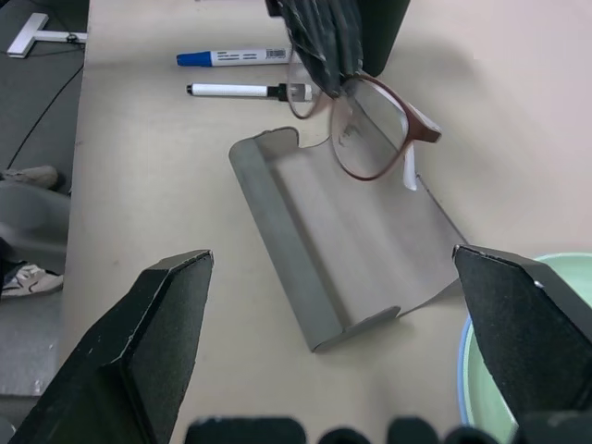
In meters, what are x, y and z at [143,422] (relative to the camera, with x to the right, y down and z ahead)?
(-0.026, 0.036, 0.065)

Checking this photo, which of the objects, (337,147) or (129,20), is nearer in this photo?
(337,147)

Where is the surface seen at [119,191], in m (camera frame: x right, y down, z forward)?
(-0.121, -0.022, 0.262)

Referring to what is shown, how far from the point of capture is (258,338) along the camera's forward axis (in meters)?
0.218

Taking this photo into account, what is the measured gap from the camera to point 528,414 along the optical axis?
0.247 feet

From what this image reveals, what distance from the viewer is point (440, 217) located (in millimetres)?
258

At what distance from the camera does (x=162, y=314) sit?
0.231ft

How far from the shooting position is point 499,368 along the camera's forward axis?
0.266 ft

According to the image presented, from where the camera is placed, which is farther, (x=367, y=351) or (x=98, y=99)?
(x=98, y=99)

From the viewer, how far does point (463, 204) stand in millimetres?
275

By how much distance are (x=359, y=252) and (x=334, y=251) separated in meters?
0.017

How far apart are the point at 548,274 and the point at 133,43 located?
397mm

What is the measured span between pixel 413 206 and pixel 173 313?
22.3 cm

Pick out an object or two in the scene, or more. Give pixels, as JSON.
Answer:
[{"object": "glasses", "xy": [365, 129]}]

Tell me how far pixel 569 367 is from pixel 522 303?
14 mm

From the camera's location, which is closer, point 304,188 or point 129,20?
point 304,188

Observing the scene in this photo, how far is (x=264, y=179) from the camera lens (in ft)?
0.823

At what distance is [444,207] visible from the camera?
27.2 cm
